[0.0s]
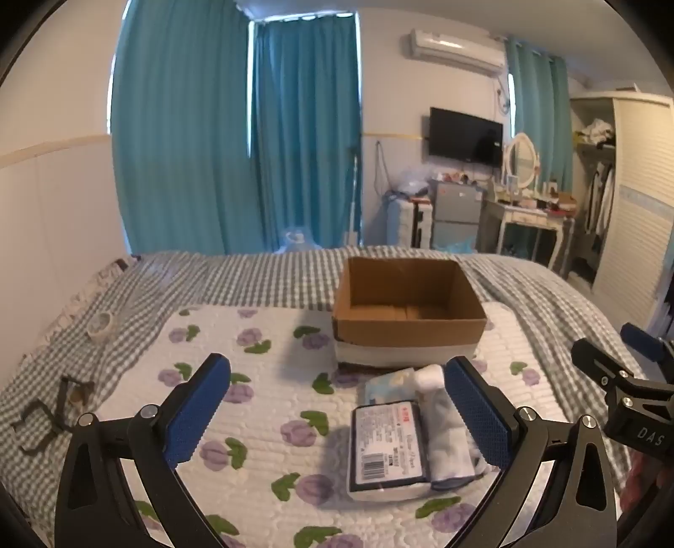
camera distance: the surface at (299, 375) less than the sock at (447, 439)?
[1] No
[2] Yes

[1]

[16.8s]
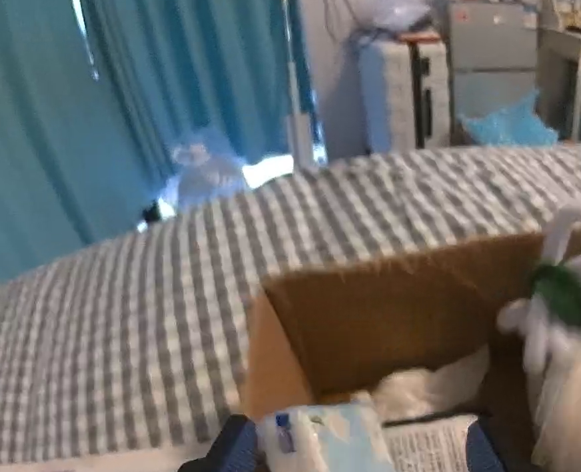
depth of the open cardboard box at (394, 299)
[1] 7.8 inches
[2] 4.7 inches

[1]

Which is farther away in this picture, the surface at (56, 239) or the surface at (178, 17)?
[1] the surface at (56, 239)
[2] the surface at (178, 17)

[2]

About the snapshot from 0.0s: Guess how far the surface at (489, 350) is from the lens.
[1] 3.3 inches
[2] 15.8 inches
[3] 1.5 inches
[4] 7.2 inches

[2]

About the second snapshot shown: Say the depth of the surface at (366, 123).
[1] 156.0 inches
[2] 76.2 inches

[2]

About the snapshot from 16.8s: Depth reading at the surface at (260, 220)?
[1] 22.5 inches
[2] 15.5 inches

[2]

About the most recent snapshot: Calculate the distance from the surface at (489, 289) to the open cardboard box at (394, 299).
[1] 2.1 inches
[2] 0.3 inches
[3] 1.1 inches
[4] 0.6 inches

[1]

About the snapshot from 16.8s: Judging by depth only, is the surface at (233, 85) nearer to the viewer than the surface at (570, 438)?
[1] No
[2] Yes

[1]

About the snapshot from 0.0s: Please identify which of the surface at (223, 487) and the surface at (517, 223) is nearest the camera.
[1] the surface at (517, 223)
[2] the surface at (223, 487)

[2]

